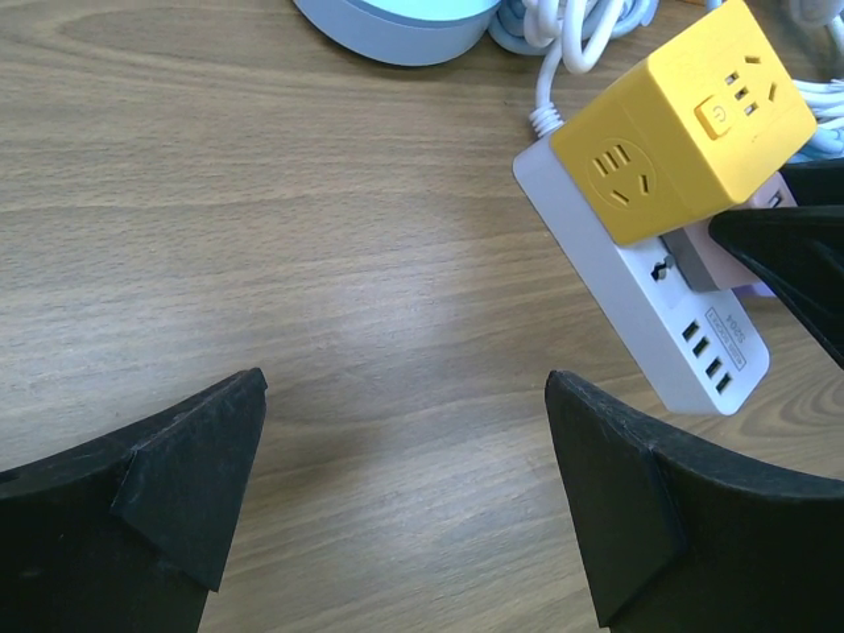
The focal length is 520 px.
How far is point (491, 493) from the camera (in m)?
0.223
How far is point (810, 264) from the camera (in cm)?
18.5
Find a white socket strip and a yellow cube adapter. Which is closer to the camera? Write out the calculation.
White socket strip: pixel (699, 350), depth ≈ 24.3 cm
Yellow cube adapter: pixel (690, 132), depth ≈ 16.6 cm
Compare the depths: 16.6 < 24.3
Closer to the camera: yellow cube adapter
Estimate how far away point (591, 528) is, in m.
0.114
